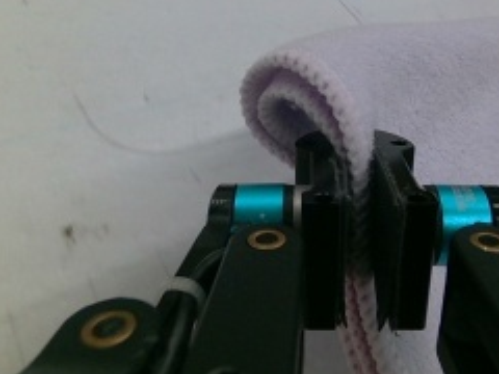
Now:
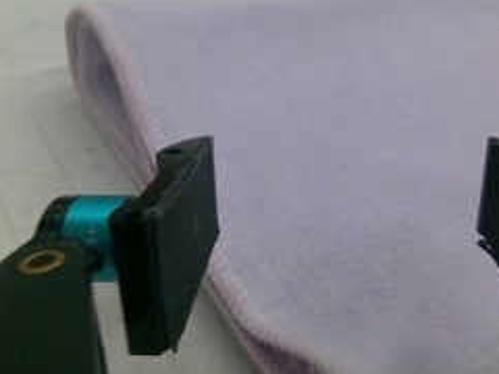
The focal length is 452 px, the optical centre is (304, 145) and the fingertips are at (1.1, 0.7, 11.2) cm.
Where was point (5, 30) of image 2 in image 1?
[118, 110]
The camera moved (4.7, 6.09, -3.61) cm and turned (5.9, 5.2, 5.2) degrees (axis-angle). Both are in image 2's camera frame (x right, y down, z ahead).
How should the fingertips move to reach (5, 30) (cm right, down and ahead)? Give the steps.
In image 1: (118, 110)
Lens distortion: small
Without the rotation = (118, 110) rotated by (-5.9, -5.2, -5.2) degrees = (68, 176)
Parallax in y = 176 - 30 = 146 px
Pixels from centre = 176 - 145 = 31 px
Depth = (focal length * move down - pixels from centre * move ahead) / parallax = (452 * 6.09 - 31 * (-3.61)) / 146 = (2752.68 - (-111.91)) / 146 = 2864.59 / 146 = 19.6 cm
Right of the camera: about -13.1 cm
Down from the camera: about -5.1 cm
From the fingertips = (right, down, depth) - fingertips = (-13.1, -5.1, 19.6) - (1.1, 0.7, 11.2) = (-14.2, -5.8, 8.4) cm
Between the fingers? no
